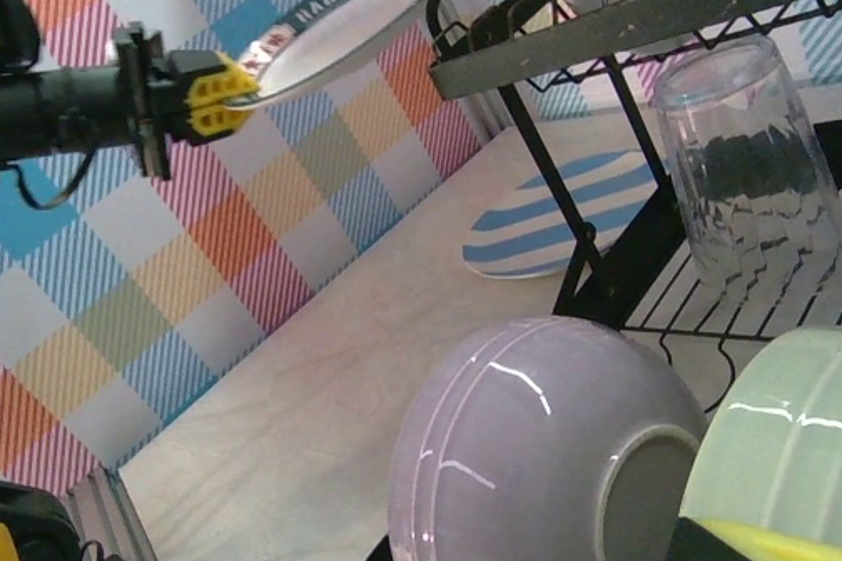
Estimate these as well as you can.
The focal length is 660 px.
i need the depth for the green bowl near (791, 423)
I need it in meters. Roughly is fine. 0.17 meters.
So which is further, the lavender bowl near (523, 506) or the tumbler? The farther one is the tumbler.
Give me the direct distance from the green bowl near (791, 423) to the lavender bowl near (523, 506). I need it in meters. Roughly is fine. Around 0.09 meters, point to point.
